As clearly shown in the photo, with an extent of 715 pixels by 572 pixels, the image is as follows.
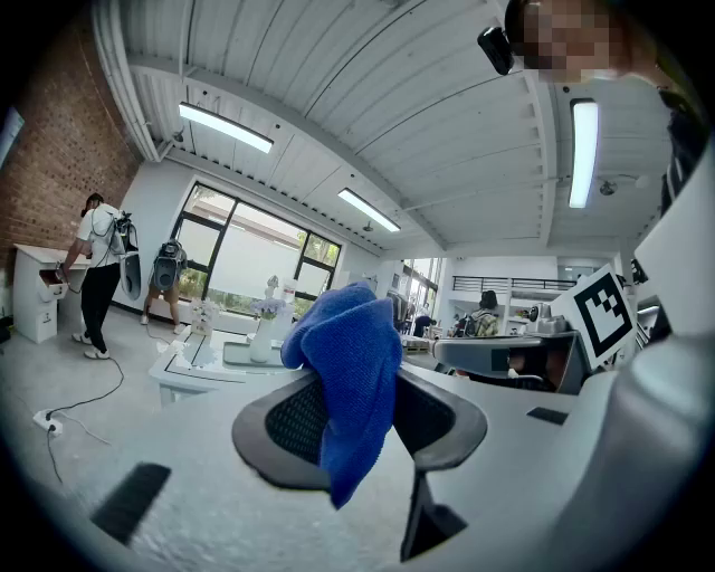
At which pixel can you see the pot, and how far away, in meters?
[261, 341], 0.691 meters

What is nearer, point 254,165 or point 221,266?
point 254,165

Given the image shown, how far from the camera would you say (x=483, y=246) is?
9.291 ft

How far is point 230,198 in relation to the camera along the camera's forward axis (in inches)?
105.82

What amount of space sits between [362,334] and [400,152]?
7.184 ft

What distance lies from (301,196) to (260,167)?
36.25 inches

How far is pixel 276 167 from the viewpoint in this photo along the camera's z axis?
222.1cm

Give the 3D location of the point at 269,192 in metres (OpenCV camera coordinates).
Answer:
(-1.703, -1.769, 2.835)

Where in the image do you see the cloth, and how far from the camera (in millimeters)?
[349,379], 74 millimeters

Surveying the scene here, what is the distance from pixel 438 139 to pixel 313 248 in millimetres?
3319

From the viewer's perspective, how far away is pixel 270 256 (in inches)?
132.62

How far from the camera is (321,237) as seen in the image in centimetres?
404.7

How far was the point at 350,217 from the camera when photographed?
3.429m

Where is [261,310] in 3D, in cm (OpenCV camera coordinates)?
(-43.5, 12.1, 70.4)

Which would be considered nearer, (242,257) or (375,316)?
(375,316)

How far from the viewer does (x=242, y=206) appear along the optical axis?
2.889m

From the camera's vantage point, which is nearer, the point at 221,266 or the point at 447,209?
the point at 447,209

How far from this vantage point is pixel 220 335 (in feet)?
2.628

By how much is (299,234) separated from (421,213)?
8.727ft
